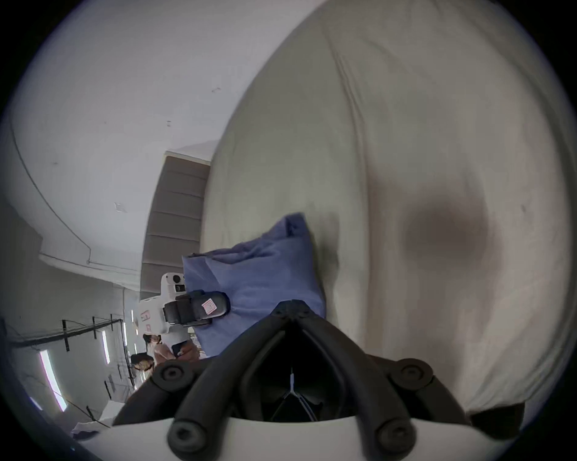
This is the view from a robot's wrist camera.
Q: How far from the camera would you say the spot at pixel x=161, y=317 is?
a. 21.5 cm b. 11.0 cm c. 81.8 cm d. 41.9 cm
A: a. 21.5 cm
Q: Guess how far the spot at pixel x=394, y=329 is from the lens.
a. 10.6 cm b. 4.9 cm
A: a. 10.6 cm
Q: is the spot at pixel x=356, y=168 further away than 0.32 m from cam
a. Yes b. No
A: b. No
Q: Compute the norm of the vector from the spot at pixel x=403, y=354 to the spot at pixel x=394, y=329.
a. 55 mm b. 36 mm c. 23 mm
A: c. 23 mm
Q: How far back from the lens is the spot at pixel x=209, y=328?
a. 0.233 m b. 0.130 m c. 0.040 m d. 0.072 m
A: a. 0.233 m
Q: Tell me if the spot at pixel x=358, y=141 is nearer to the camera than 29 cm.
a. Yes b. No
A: a. Yes
